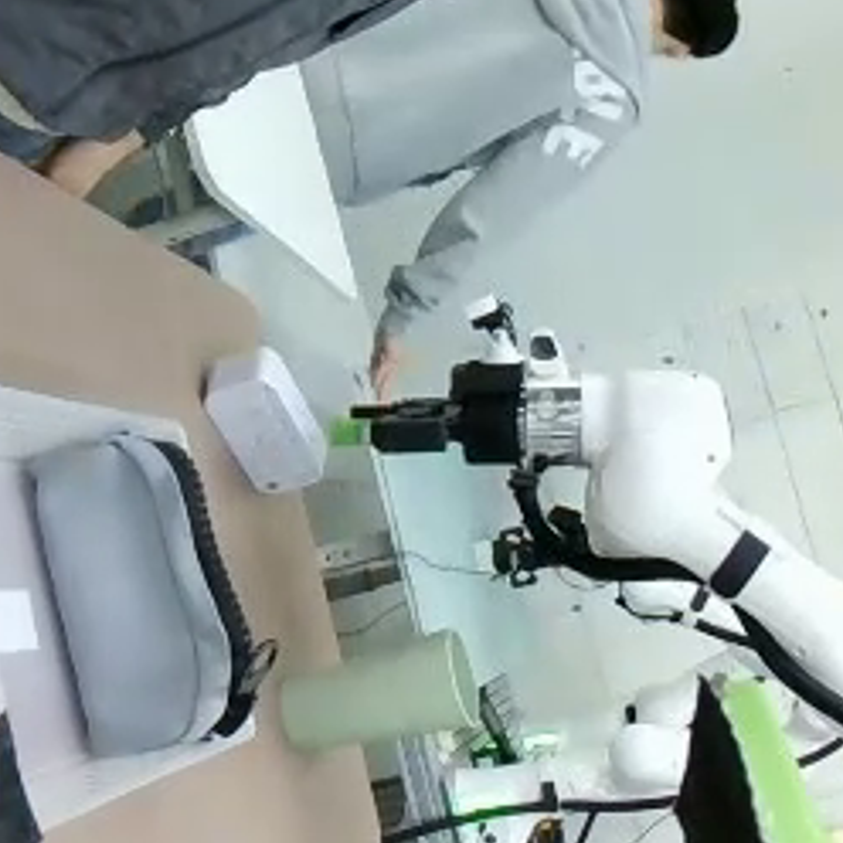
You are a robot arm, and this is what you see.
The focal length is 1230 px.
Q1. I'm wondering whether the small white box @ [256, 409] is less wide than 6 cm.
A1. no

